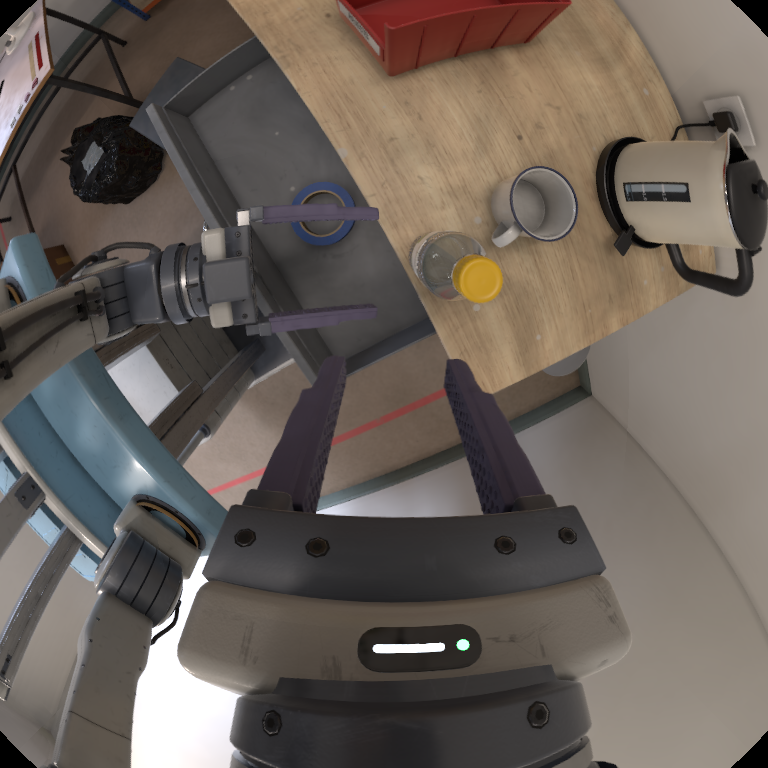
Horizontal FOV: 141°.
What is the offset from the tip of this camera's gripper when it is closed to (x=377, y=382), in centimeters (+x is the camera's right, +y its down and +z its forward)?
(-3.7, 0.0, 128.4)

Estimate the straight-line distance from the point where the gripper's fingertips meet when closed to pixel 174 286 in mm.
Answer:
177

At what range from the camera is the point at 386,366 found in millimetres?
1414

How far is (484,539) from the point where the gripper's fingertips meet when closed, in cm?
12.0

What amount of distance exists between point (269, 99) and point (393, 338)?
0.525 meters

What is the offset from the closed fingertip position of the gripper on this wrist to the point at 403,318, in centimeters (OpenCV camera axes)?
(3.0, -11.5, 40.4)

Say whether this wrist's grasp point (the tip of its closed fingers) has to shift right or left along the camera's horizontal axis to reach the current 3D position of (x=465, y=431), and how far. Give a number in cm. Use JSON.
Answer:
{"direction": "right", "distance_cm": 2.7}

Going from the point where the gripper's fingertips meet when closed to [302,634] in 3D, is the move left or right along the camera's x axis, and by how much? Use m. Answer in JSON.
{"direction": "left", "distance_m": 0.019}

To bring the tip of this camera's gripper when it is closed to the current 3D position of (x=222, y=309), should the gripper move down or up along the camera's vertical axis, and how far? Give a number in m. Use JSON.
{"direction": "up", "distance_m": 0.053}

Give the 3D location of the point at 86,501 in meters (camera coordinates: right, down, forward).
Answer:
(-0.452, 0.178, 0.295)

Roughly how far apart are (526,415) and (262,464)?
1.510m

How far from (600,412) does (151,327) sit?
1777 mm

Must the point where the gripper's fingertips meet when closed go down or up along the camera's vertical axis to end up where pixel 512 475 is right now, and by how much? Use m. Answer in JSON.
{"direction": "down", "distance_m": 0.034}

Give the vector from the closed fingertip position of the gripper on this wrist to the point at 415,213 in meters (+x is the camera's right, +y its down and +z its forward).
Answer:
(0.033, -0.208, 0.183)

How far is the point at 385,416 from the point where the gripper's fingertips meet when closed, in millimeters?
1382

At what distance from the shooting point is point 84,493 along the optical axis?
0.974 ft

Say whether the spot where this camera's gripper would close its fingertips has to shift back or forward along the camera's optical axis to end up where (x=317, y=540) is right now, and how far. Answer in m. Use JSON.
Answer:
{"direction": "back", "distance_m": 0.114}

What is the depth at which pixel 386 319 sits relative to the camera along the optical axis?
0.573 meters

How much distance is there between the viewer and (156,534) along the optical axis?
12.52 inches

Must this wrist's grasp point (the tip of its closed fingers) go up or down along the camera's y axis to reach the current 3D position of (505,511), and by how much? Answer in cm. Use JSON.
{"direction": "down", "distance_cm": 4.2}
